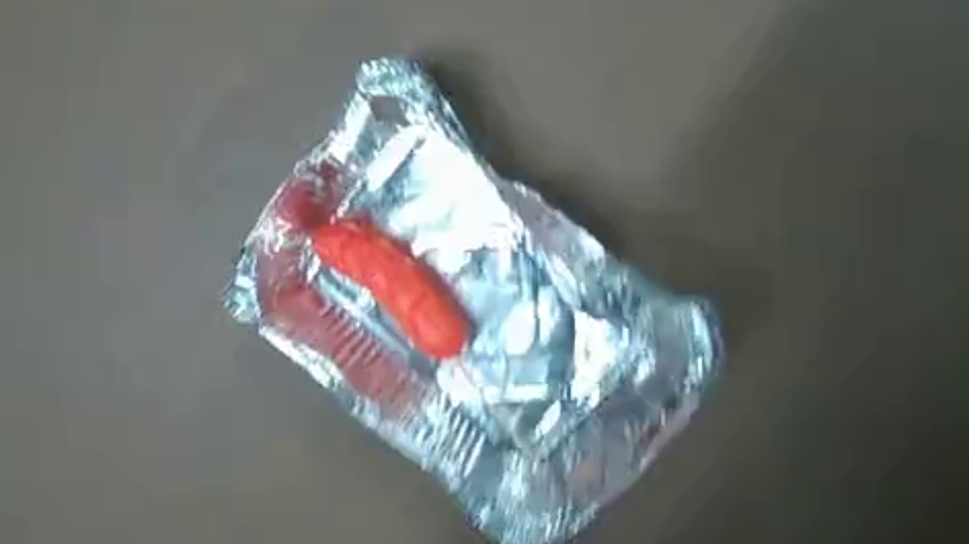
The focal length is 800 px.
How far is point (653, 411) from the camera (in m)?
0.399
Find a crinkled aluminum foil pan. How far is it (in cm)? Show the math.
Position in the image: (579, 384)
Endpoints: (292, 172), (649, 463)
Size in the image = sqrt((649 - 292)**2 + (463 - 172)**2) = 461 px
Real size ~ 22.6 cm
Depth = focal length * real size / size in the image = 800 * 22.6 / 461 = 39.2 cm
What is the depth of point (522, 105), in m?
0.416
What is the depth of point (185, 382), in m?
0.473
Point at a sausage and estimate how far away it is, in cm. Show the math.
Position in the image: (384, 282)
Endpoints: (329, 221), (465, 346)
Size in the image = sqrt((465 - 329)**2 + (346 - 221)**2) = 185 px
Real size ~ 9.8 cm
Depth = focal length * real size / size in the image = 800 * 9.8 / 185 = 42.4 cm
